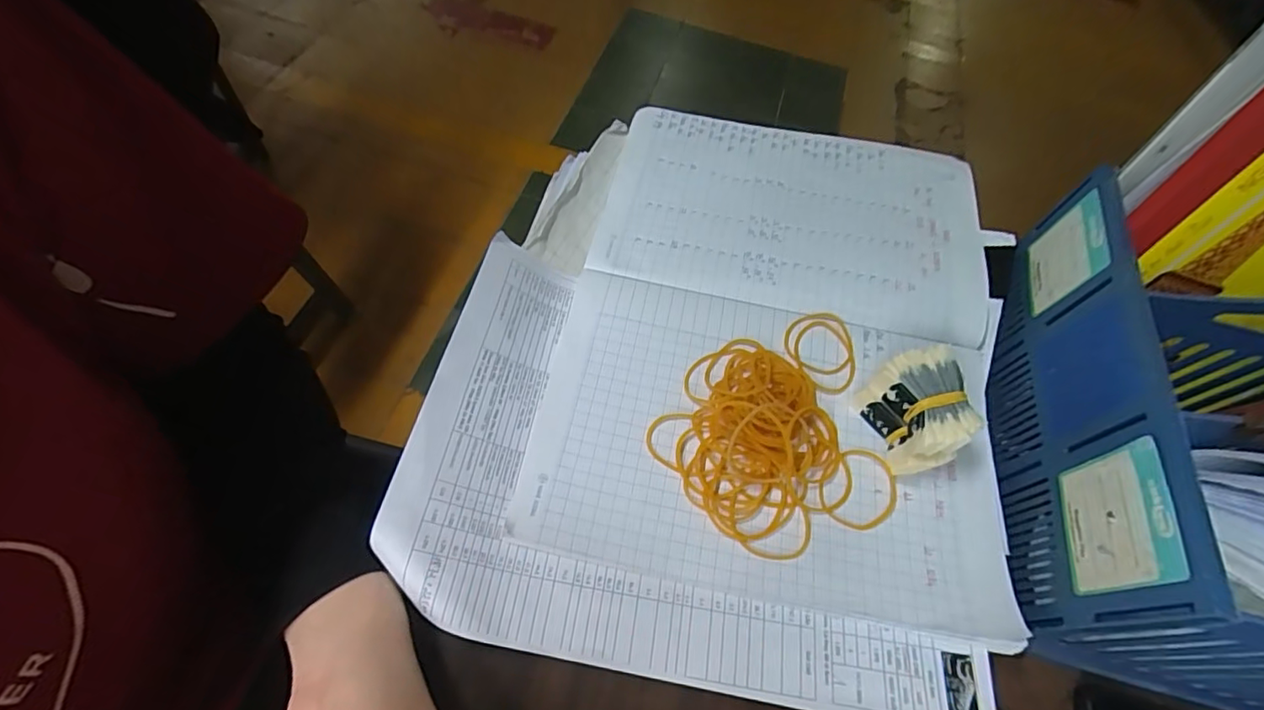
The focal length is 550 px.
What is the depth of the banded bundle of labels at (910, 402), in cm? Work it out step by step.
Edge pixels: (895, 355), (941, 465)
Real span ≈ 6.3 cm
Apparent span = sqrt((941 - 895)^2 + (465 - 355)^2) = 119 px
Distance = focal length * real span / apparent span = 550 * 6.3 / 119 = 29.1 cm
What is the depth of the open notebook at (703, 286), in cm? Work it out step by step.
Edge pixels: (508, 516), (1026, 627)
Real span ≈ 32.0 cm
Apparent span = sqrt((1026 - 508)^2 + (627 - 516)^2) = 530 px
Distance = focal length * real span / apparent span = 550 * 32.0 / 530 = 33.2 cm
